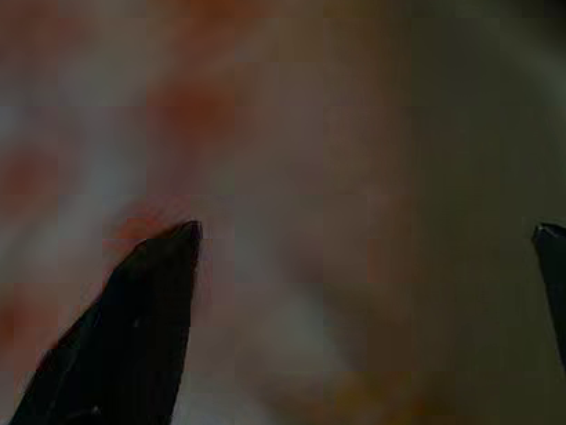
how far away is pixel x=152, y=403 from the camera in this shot 0.086 meters
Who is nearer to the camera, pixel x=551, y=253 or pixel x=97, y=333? pixel x=97, y=333
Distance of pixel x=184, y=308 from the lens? 0.102 meters
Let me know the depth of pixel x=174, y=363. 0.095 meters
